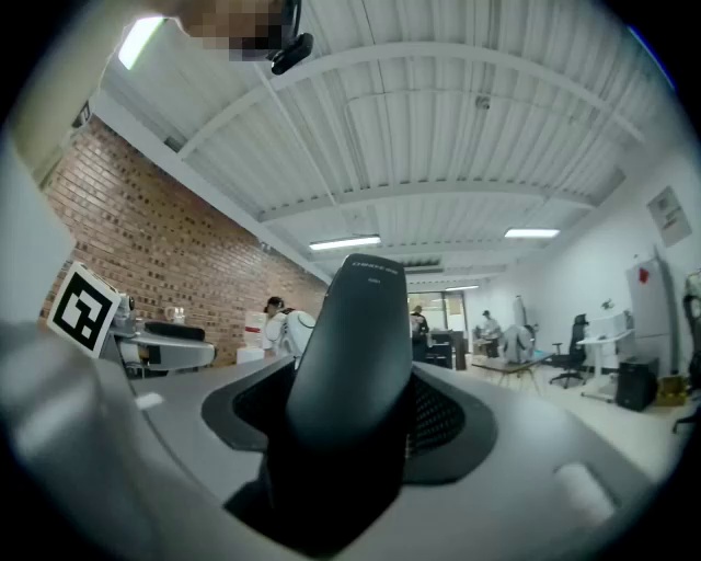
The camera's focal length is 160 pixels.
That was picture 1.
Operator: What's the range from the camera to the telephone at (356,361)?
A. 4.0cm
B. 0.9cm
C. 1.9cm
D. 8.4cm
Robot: D
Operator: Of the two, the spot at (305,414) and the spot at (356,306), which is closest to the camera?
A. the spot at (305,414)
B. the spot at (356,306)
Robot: A
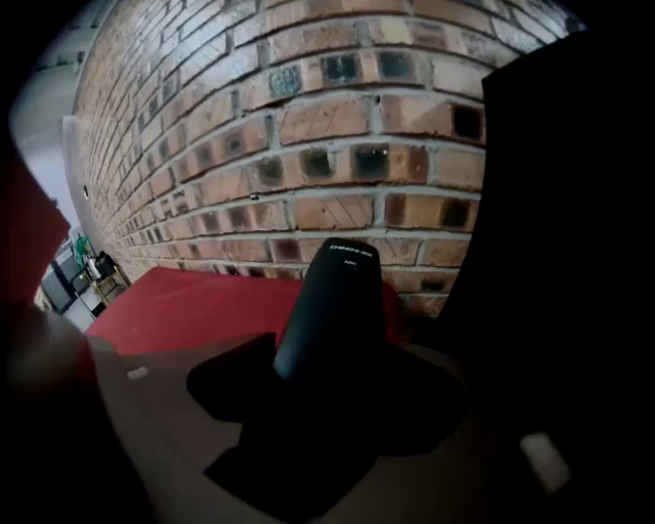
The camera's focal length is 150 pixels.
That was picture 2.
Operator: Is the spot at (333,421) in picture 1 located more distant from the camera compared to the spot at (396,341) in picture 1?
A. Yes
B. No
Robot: B
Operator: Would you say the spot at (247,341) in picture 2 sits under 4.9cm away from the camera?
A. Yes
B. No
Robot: B
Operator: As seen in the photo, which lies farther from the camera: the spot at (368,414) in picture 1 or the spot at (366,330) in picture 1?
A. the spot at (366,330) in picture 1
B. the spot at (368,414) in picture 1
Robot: A
